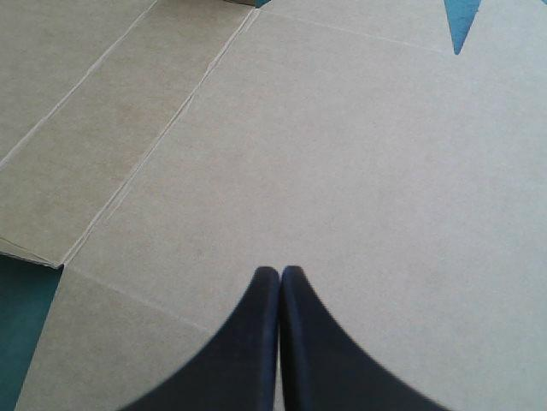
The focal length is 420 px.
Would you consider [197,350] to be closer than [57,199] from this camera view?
Yes

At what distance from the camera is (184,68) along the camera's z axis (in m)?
0.355

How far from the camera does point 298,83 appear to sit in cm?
34.3

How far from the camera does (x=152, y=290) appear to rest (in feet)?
0.829

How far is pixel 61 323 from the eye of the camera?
0.244 meters

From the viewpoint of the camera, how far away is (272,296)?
0.323 ft

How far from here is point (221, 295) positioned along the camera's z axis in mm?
250

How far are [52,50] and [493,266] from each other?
0.383 m

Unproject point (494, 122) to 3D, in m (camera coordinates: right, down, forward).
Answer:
(0.164, -0.047, 0.316)

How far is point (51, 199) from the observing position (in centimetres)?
28.8

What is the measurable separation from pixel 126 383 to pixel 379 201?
0.185m

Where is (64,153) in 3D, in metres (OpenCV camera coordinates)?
(-0.151, -0.023, 0.309)

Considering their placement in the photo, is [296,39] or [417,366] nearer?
[417,366]

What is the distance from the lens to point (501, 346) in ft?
0.763

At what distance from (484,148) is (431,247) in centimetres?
9.2

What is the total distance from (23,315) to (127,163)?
0.114 metres

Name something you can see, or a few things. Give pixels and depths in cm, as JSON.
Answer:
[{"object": "lid panel", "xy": [359, 153], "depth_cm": 30.3}]

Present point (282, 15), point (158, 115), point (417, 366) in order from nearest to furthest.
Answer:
point (417, 366) → point (158, 115) → point (282, 15)
